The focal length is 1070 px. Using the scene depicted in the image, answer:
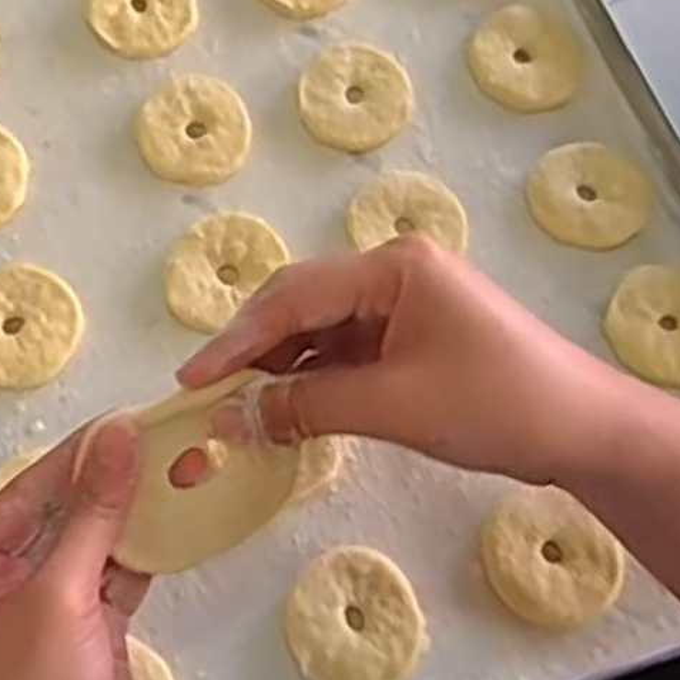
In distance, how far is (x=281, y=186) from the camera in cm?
54.0

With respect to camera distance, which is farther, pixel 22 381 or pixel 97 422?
pixel 22 381

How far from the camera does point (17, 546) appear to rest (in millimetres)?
346

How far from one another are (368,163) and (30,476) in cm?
27.1

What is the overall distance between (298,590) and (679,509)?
18.3 cm

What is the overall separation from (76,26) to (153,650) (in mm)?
320

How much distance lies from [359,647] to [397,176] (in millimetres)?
222

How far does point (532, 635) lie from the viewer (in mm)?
489

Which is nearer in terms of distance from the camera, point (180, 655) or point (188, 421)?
point (188, 421)

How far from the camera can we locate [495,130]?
564 mm

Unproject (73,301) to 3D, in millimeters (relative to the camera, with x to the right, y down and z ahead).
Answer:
(-128, -18, 506)

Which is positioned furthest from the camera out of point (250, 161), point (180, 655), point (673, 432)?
point (250, 161)

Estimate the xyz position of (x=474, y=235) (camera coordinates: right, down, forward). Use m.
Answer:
(0.066, -0.053, 0.544)

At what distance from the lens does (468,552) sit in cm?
49.6

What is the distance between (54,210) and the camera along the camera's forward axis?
1.715 feet

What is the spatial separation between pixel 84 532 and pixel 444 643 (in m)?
0.209

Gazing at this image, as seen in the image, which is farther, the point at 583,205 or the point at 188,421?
the point at 583,205

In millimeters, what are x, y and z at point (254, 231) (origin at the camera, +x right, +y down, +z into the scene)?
(-42, -53, 524)

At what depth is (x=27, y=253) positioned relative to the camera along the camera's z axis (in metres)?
0.514

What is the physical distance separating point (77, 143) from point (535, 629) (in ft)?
1.027

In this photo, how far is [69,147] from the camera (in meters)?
0.534

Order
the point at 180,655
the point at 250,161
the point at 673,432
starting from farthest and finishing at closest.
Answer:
1. the point at 250,161
2. the point at 180,655
3. the point at 673,432

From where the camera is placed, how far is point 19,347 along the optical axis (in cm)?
49.3
